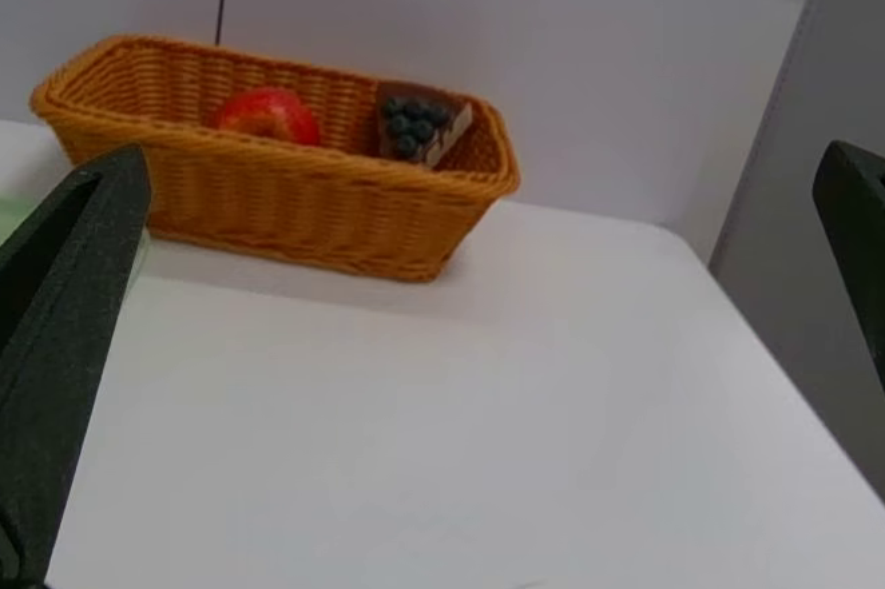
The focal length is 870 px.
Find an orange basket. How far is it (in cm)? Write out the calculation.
Location: (292, 217)
Edge pixels: (35, 114), (498, 201)
Size in the image = √((498 − 35)² + (201 − 114)²) = 471 px
Real size ≈ 26.4 cm
Depth = focal length × real size ÷ size in the image = 870 × 26.4 ÷ 471 = 48.8 cm
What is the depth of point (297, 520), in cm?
35.1
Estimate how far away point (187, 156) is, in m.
0.498
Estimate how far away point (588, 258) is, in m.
0.642
